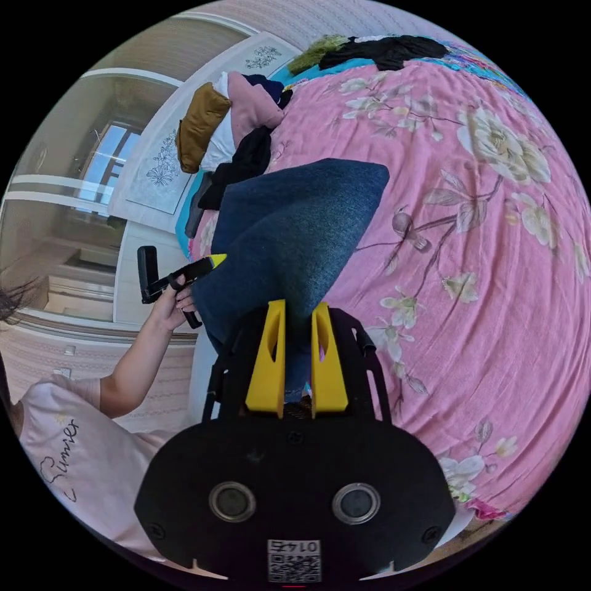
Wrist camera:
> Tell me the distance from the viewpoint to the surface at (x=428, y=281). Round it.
The surface at (x=428, y=281) sits 14 centimetres from the camera.
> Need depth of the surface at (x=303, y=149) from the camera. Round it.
The surface at (x=303, y=149) lies at roughly 26 centimetres from the camera.
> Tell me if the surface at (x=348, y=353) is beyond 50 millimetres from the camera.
yes
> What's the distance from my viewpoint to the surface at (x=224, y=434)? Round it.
Relative to the camera, the surface at (x=224, y=434) sits at a depth of 4 centimetres.
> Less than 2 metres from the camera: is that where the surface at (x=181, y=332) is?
yes
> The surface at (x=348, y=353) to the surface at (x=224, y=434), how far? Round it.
Between the surface at (x=348, y=353) and the surface at (x=224, y=434), the distance is 6 centimetres.
